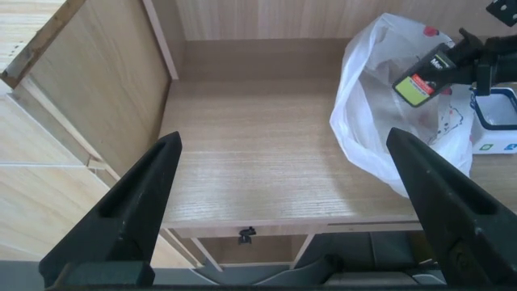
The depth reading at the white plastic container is 0.459 metres.
